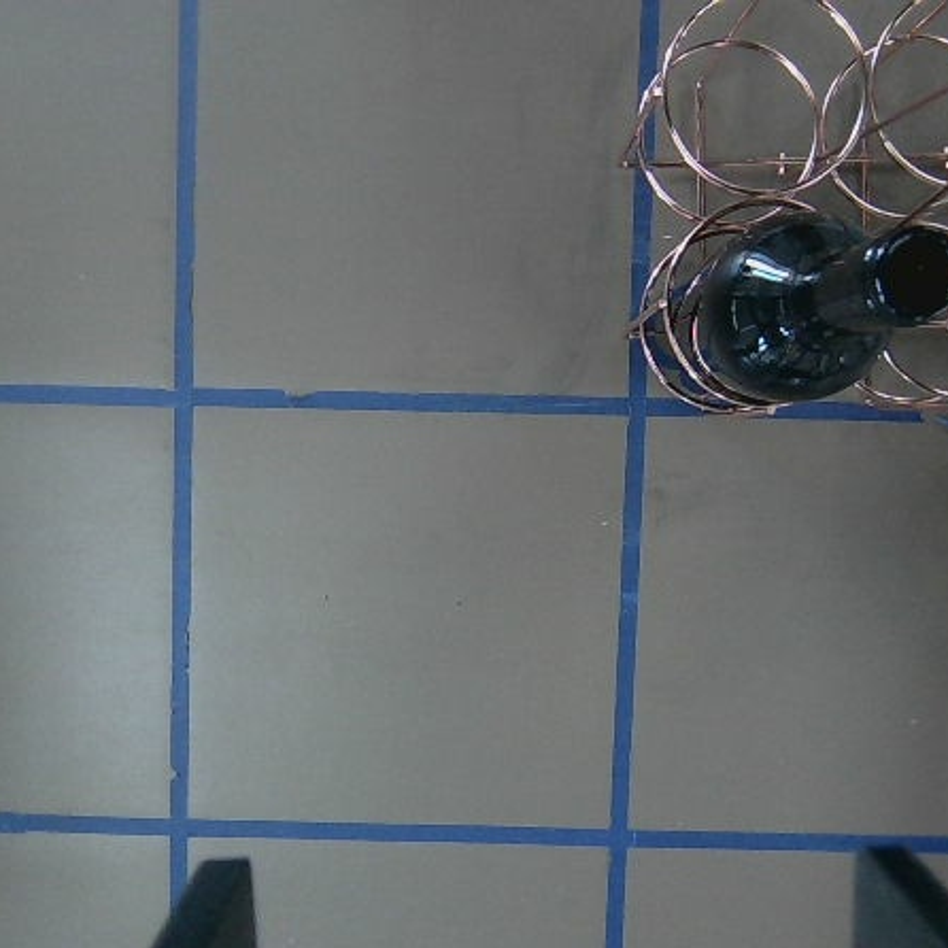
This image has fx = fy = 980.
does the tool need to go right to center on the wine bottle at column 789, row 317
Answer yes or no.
Yes.
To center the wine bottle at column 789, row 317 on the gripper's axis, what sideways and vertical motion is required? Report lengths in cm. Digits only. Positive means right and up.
(9.8, 10.9)
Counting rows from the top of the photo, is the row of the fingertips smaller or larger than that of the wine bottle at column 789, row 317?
Larger.
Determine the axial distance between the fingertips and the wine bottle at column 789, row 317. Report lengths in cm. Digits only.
19.5
